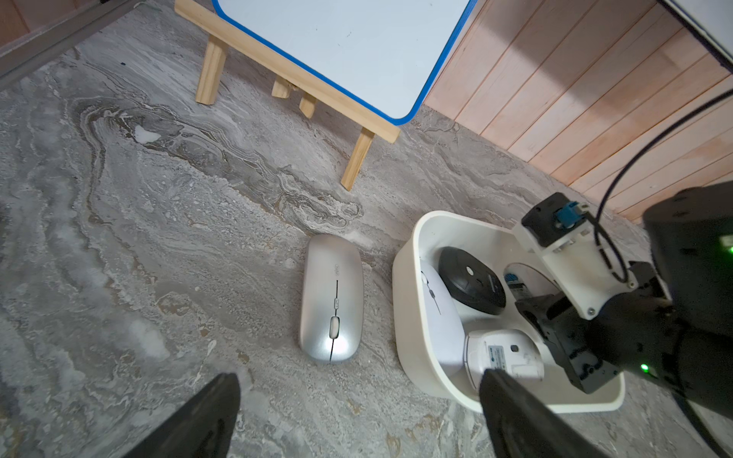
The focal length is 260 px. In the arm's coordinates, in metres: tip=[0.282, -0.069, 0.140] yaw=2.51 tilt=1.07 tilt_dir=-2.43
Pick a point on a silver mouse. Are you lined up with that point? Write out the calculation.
Silver mouse: pixel (333, 297)
Going straight down, the gripper lands at: (294, 393)
Error right in the image ≈ 0.019 m
Error up in the image ≈ 0.065 m
Image right, in the arm's axes = (cos(yaw), sin(yaw)) = (cos(2.51), sin(2.51)) = (-0.807, 0.590)
Image up, in the arm's axes = (-sin(yaw), cos(yaw)) = (-0.590, -0.807)
Move = error right · image right + error up · image up = 0.019 · (-0.807, 0.590) + 0.065 · (-0.590, -0.807) = (-0.054, -0.041) m
New position = tip + move = (0.282, -0.069) + (-0.054, -0.041) = (0.228, -0.110) m
Distance to move = √((-0.054)² + (-0.041)²) = 0.068 m
Lined up (within 0.02 m)? 0.068 ≥ 0.02, so no
